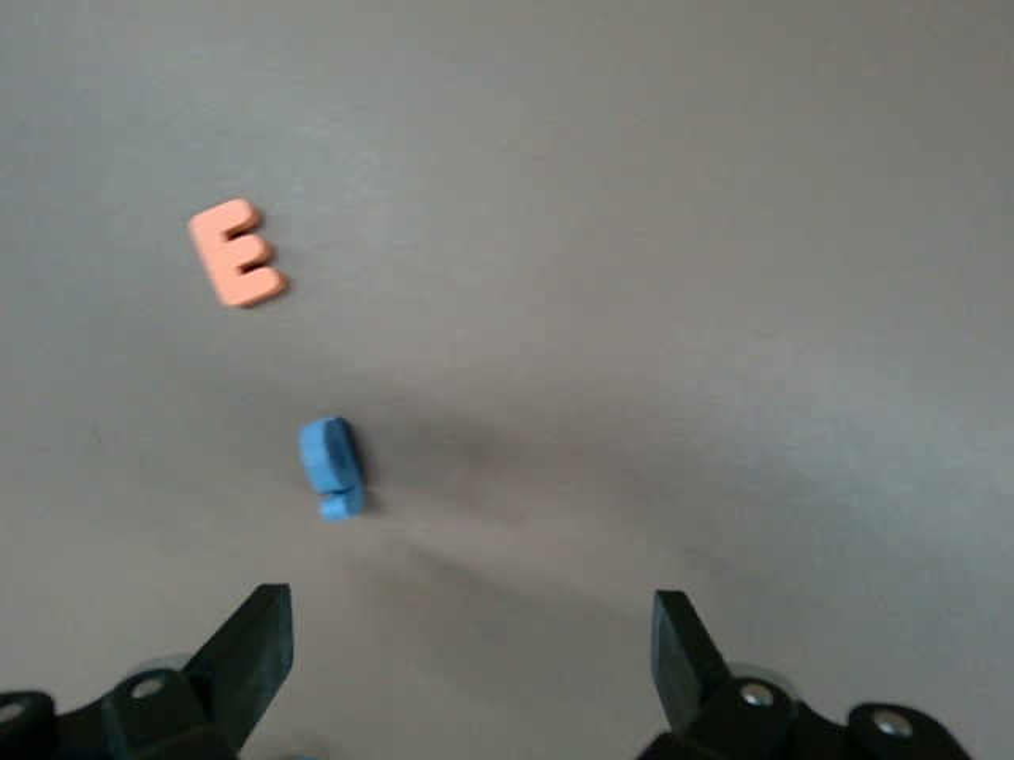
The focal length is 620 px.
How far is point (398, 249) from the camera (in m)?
0.208
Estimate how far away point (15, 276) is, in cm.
20.7
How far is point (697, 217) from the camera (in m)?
0.207
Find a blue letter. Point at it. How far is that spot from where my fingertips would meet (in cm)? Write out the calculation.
Where the fingertips would meet: at (473, 618), depth ≈ 16.4 cm
Blue letter: at (331, 467), depth ≈ 20.0 cm
Forward = object depth - fingertip depth = 20.0 - 16.4 = 3.6 cm
Right of the fingertips ≈ -4.8 cm
Down from the fingertips ≈ -3.6 cm
Straight-line distance = √(forward² + right² + down²) = √(3.6² + (-4.8)² + (-3.6)²) = 7.0 cm
